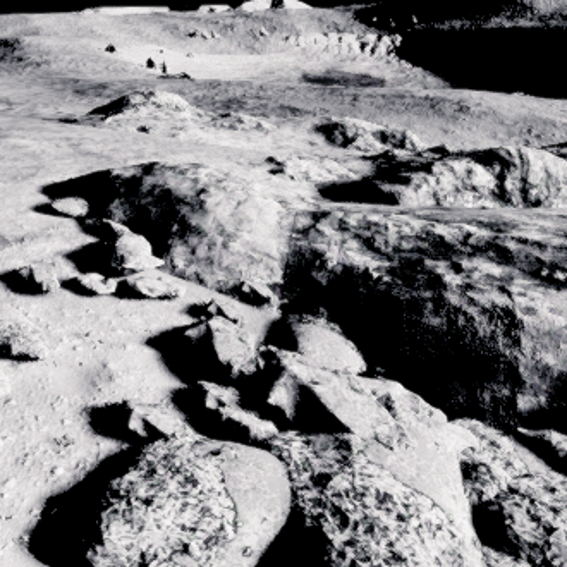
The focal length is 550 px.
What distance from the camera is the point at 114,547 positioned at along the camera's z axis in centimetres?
330

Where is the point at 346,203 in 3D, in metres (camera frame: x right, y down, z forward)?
(1.93, -2.43, 18.30)

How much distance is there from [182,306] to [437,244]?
15.6 ft

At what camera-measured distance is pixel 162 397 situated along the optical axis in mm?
5346

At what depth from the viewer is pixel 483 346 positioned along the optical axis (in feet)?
23.9

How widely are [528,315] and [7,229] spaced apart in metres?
7.63

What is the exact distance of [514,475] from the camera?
5.70 meters

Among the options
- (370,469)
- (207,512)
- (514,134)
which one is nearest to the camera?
(207,512)

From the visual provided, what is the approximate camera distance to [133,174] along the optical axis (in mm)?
10715

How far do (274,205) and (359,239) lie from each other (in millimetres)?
1736

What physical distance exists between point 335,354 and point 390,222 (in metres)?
4.28

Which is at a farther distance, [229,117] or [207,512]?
[229,117]

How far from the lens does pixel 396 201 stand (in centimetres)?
1860

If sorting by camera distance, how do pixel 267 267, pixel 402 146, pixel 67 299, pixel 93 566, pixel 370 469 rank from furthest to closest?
pixel 402 146, pixel 267 267, pixel 67 299, pixel 370 469, pixel 93 566

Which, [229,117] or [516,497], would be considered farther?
[229,117]

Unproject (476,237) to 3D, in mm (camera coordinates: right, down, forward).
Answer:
(3304, -716, 10033)

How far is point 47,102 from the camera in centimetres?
5845

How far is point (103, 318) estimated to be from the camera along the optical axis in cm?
654

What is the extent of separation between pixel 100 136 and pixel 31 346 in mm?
19238

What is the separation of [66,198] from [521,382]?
320 inches

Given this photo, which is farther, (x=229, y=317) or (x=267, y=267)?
(x=267, y=267)

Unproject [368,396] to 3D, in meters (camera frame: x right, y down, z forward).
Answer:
(0.86, 1.18, 5.64)

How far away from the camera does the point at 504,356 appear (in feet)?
23.4
